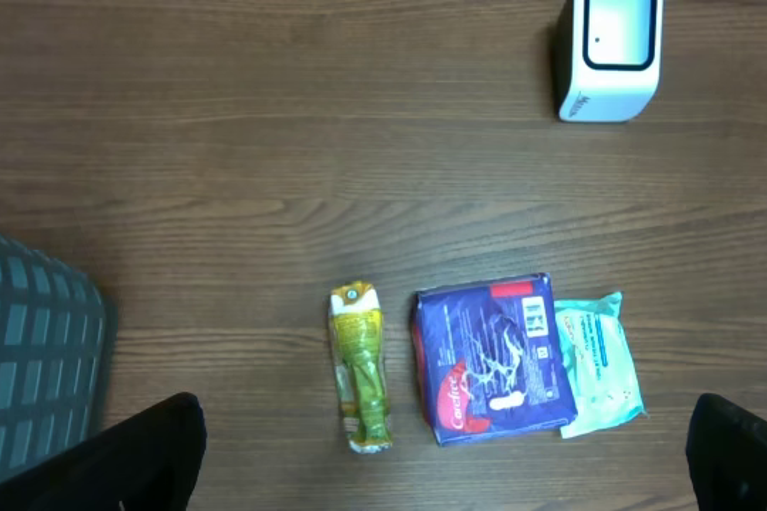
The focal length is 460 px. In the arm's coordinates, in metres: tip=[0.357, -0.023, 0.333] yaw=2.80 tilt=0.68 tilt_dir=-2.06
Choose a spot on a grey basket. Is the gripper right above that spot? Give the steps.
Grey basket: at (49, 325)
Spot straight below the gripper: (393, 372)
Offset right in the image: about -0.239 m
Offset up in the image: about 0.031 m
Image right, in the arm's axes = (cos(yaw), sin(yaw)) = (cos(2.80), sin(2.80)) = (-0.942, 0.335)
Image up, in the arm's axes = (-sin(yaw), cos(yaw)) = (-0.335, -0.942)
Move = offset right * image right + offset up * image up = -0.239 * (-0.942, 0.335) + 0.031 * (-0.335, -0.942) = (0.215, -0.109) m
New position = tip + move = (0.357, -0.023) + (0.215, -0.109) = (0.572, -0.132) m
Length of the move = sqrt(0.215^2 + (-0.109)^2) = 0.241 m
Lined up (within 0.02 m)? 0.241 >= 0.02, so no
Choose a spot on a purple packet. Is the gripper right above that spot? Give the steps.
Purple packet: at (490, 371)
Spot straight below the gripper: (393, 372)
Offset right in the image: about 0.078 m
Offset up in the image: about 0.002 m
Image right, in the arm's axes = (cos(yaw), sin(yaw)) = (cos(2.80), sin(2.80)) = (-0.942, 0.335)
Image up, in the arm's axes = (-sin(yaw), cos(yaw)) = (-0.335, -0.942)
Move = offset right * image right + offset up * image up = 0.078 * (-0.942, 0.335) + 0.002 * (-0.335, -0.942) = (-0.074, 0.024) m
New position = tip + move = (0.357, -0.023) + (-0.074, 0.024) = (0.283, 0.001) m
Length of the move = sqrt((-0.074)^2 + 0.024^2) = 0.078 m
Lined up (within 0.02 m)? 0.078 >= 0.02, so no
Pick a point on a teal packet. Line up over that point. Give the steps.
Teal packet: at (598, 362)
Spot straight below the gripper: (393, 372)
Offset right in the image: about 0.183 m
Offset up in the image: about 0.010 m
Image right, in the arm's axes = (cos(yaw), sin(yaw)) = (cos(2.80), sin(2.80)) = (-0.942, 0.335)
Image up, in the arm's axes = (-sin(yaw), cos(yaw)) = (-0.335, -0.942)
Move = offset right * image right + offset up * image up = 0.183 * (-0.942, 0.335) + 0.010 * (-0.335, -0.942) = (-0.176, 0.052) m
New position = tip + move = (0.357, -0.023) + (-0.176, 0.052) = (0.181, 0.029) m
Length of the move = sqrt((-0.176)^2 + 0.052^2) = 0.184 m
Lined up before moving (within 0.02 m)? 0.184 >= 0.02, so no
